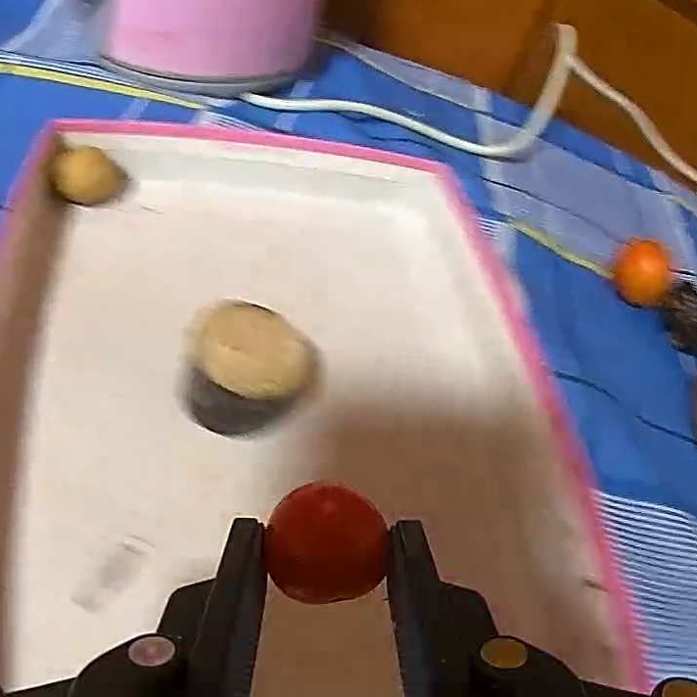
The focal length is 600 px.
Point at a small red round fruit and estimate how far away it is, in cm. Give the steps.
Position in the image: (329, 543)
Edge pixels: (326, 482), (326, 604)
Size in the image = 604 - 482 = 122 px
True size ≈ 2.5 cm
Distance = focal length · true size / size in the image = 600 · 2.5 / 122 = 12.3 cm
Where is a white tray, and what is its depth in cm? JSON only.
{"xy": [153, 480], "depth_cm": 17.5}
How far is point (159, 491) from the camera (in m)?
0.173
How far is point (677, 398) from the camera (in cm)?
28.2
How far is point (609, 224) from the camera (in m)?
0.373
